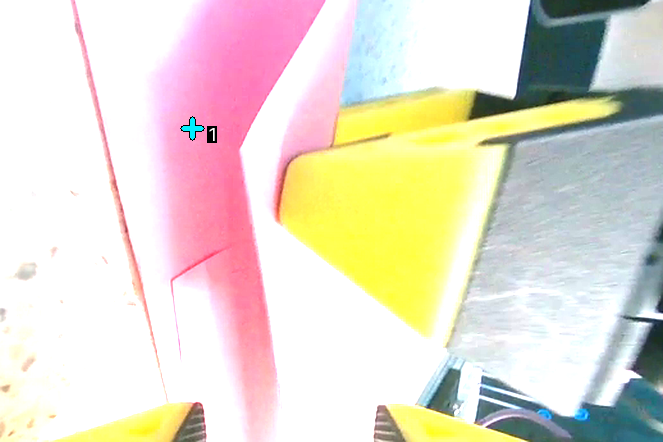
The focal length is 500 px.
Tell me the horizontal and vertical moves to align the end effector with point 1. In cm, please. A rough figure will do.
left 2 centimeters; up 5 centimeters

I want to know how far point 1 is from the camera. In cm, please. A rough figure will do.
11 centimeters

